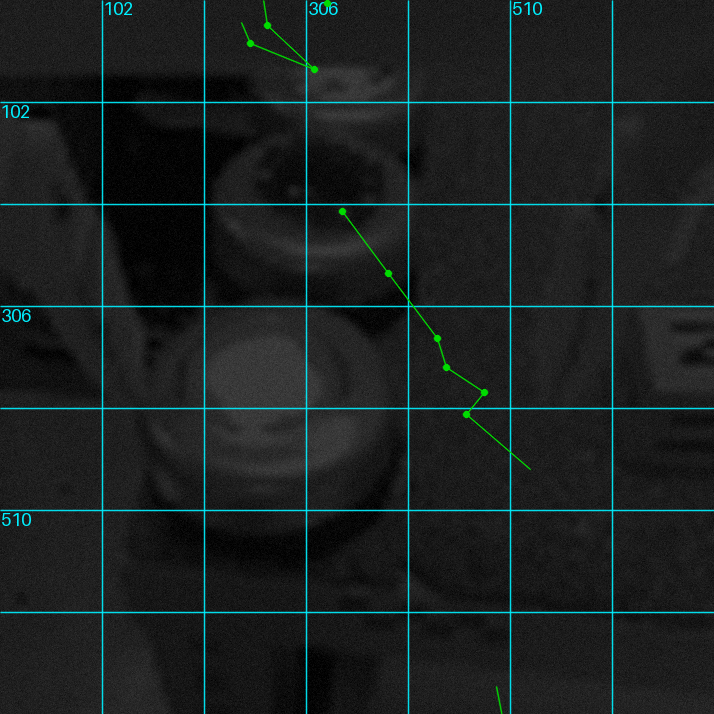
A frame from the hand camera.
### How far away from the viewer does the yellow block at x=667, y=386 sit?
The depth is 242 millimetres.

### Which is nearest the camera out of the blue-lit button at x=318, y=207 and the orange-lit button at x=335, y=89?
the blue-lit button

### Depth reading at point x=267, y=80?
Approximately 331 millimetres.

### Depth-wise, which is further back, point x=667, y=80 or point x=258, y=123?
It's point x=667, y=80.

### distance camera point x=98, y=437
Close to 804 millimetres.

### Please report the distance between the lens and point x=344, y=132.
Its depth is about 319 millimetres.

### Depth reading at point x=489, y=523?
250 millimetres from the camera.

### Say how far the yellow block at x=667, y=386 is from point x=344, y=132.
approx 147 millimetres

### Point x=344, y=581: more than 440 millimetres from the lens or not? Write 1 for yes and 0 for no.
0

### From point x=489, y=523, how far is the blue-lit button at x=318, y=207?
I get 107 millimetres.

